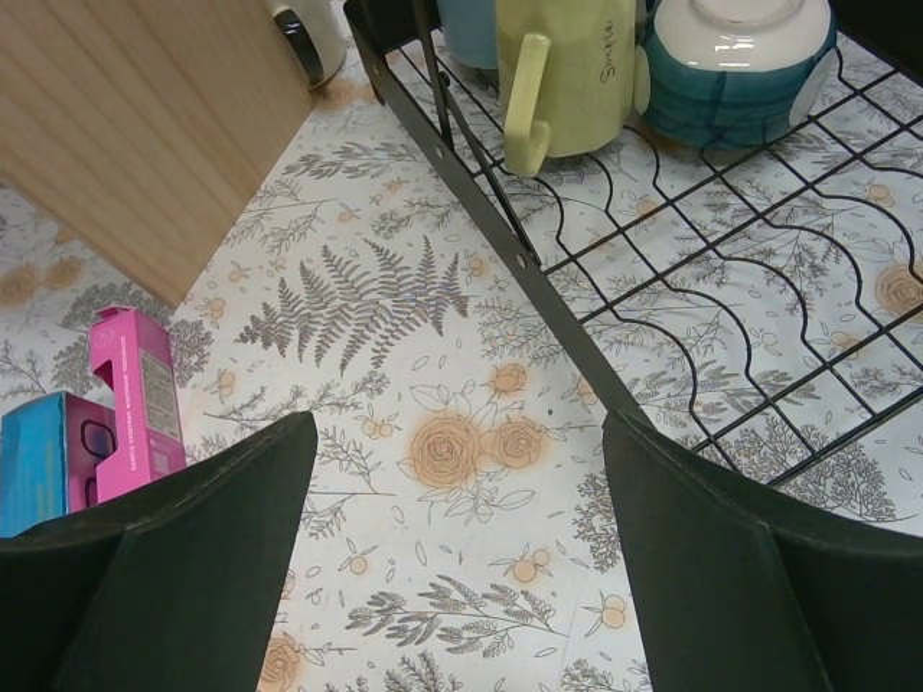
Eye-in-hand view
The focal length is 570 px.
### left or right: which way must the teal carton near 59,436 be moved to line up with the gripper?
Right

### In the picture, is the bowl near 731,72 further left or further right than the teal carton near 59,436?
Right

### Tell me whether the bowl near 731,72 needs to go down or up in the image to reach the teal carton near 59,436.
Down

